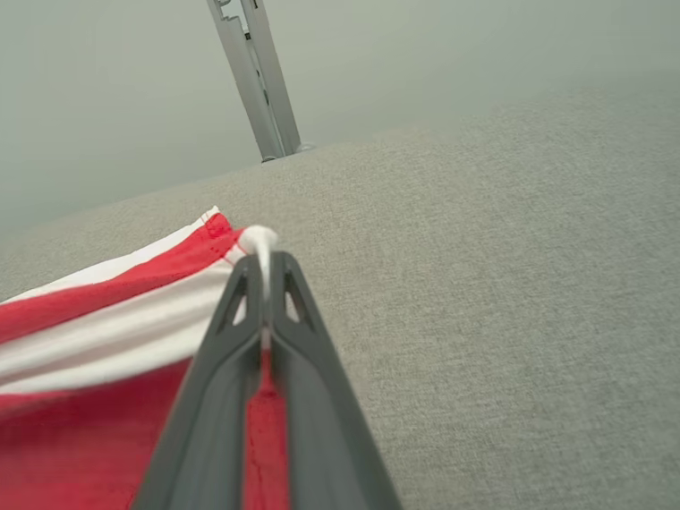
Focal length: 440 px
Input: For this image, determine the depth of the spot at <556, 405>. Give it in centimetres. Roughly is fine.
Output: 21
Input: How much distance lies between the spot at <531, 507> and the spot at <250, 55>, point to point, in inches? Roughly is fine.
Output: 26
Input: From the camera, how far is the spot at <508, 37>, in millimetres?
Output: 678
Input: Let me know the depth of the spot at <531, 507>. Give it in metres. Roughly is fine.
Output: 0.19
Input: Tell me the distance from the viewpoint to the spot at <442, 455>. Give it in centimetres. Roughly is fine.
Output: 20
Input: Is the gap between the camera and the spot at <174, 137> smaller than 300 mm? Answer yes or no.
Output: no
